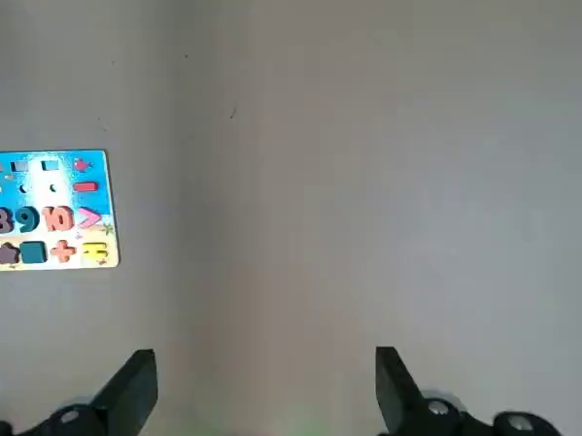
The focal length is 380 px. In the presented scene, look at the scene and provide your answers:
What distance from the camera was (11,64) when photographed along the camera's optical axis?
0.519 meters

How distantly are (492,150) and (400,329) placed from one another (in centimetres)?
31.0

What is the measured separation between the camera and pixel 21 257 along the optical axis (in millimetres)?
567

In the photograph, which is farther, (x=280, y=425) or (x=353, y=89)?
(x=280, y=425)

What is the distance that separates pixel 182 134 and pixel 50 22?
9.00 inches

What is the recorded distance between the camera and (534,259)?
1.920 ft

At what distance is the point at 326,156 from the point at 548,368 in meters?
0.513

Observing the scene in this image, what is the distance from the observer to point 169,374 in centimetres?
61.7

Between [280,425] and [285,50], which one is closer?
[285,50]

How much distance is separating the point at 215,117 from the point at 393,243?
326 millimetres

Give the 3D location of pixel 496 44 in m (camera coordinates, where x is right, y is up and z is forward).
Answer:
(0.287, 0.243, 0.521)

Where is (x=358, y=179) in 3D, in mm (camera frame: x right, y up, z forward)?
(99, 58, 558)

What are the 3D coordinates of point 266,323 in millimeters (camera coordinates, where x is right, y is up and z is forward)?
(-39, -169, 602)

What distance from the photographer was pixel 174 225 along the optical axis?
0.568 m

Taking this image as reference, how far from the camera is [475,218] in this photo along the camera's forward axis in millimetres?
571

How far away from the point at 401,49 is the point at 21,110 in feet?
1.787

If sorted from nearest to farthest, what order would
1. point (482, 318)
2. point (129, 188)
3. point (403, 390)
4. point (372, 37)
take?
1. point (403, 390)
2. point (372, 37)
3. point (129, 188)
4. point (482, 318)

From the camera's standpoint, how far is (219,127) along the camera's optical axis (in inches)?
21.29

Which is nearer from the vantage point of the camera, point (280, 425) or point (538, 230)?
point (538, 230)

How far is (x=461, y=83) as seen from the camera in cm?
53.2

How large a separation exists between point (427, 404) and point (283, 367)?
55.8 cm

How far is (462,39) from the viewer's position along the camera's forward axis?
52.0cm

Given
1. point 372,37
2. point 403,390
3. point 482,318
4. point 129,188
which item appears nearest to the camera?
point 403,390
